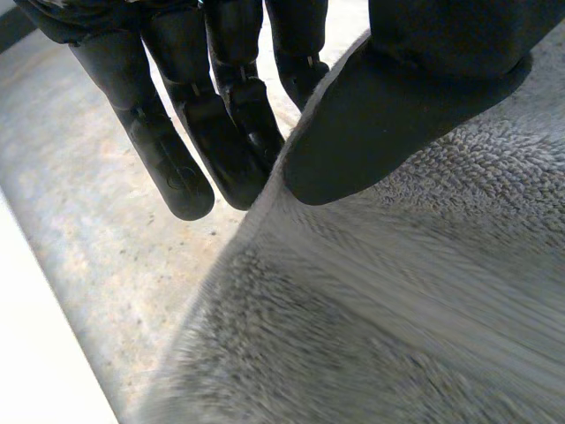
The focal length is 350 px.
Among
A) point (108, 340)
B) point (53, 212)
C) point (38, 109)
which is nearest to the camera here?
point (108, 340)

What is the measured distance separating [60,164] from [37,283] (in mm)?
284

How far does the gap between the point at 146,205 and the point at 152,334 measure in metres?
0.25

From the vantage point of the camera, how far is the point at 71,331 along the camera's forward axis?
596 millimetres

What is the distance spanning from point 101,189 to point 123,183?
0.05 meters

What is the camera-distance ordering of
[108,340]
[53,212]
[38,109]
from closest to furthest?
[108,340], [53,212], [38,109]

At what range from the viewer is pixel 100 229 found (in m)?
0.68

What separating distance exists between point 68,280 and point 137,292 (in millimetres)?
155

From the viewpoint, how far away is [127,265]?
63.0 cm

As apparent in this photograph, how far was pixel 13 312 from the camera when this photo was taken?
1.872ft

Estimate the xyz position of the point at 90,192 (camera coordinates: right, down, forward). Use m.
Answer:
(-0.404, -0.048, 0.722)

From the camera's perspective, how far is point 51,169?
77.8 cm

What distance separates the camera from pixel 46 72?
3.103 ft

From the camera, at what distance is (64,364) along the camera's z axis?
54.5cm

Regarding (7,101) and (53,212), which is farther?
(7,101)

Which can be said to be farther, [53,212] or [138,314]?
[53,212]

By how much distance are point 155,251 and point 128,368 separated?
19.7 cm

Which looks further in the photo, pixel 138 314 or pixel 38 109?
pixel 38 109

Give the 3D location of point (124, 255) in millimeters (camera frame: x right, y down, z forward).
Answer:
(-295, 75, 638)

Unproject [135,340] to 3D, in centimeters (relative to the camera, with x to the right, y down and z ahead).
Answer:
(-24.4, 20.7, 56.9)

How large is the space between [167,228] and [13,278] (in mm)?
287

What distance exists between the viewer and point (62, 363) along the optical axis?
54.5 cm

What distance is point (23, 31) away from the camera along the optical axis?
1059 millimetres
